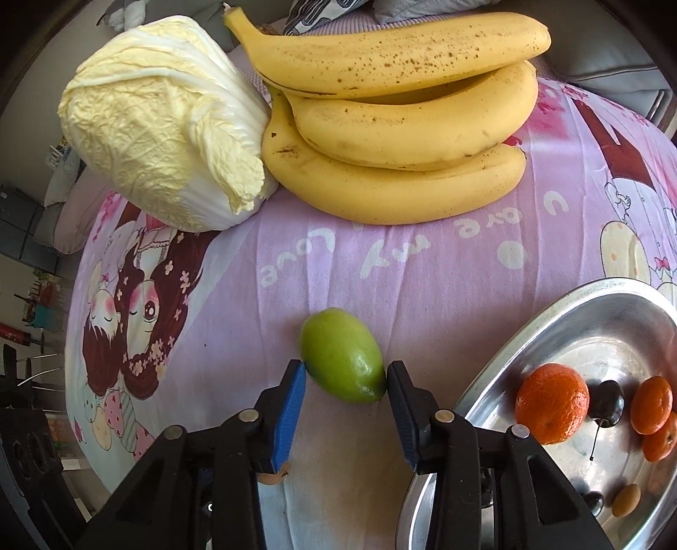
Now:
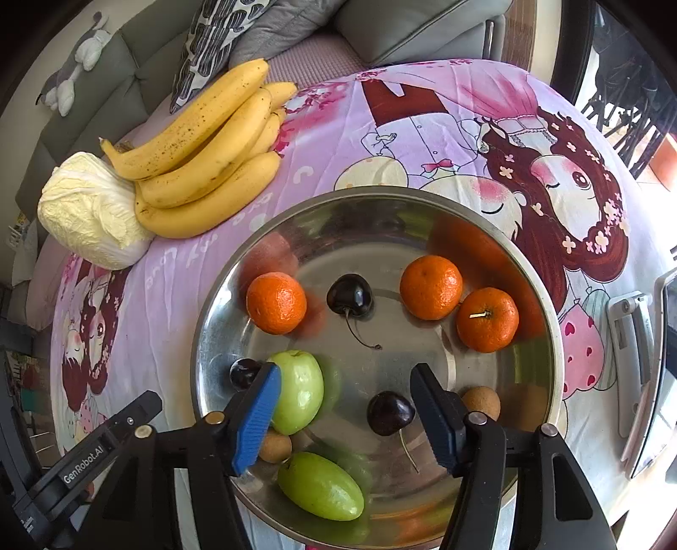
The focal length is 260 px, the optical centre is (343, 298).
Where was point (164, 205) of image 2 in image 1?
[353, 158]
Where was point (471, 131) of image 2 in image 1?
[672, 227]
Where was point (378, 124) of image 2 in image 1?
[612, 174]
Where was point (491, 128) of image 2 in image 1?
out of view
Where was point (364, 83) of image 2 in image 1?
[575, 102]
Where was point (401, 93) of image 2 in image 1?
[617, 141]
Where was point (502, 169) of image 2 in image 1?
out of view
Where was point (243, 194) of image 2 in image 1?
[483, 195]
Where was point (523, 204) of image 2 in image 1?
out of view
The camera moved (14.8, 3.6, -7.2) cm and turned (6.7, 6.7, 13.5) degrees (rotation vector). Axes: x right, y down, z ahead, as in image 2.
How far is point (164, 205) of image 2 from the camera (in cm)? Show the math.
In image 1: (353, 158)
Lens distortion: too large to triangulate
Depth: about 19.7 cm
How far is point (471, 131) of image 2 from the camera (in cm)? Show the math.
In image 1: (672, 227)
Lens distortion: too large to triangulate
Depth: about 18.7 cm
